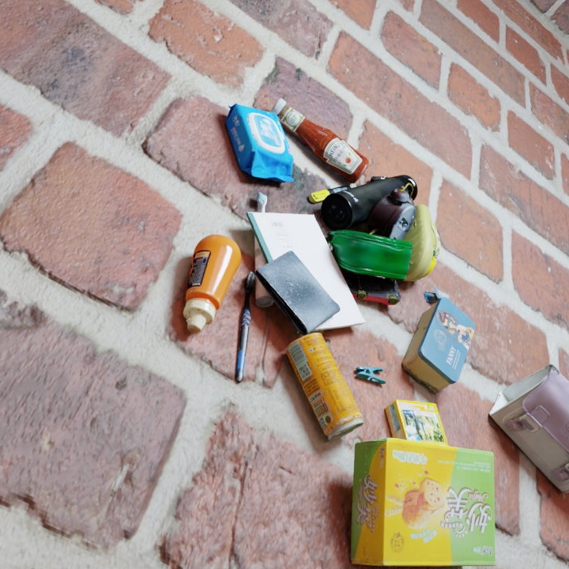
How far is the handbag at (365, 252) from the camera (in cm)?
122.7
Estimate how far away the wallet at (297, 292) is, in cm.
107.6
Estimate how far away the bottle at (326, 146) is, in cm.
135.7
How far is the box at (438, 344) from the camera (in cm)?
124.0
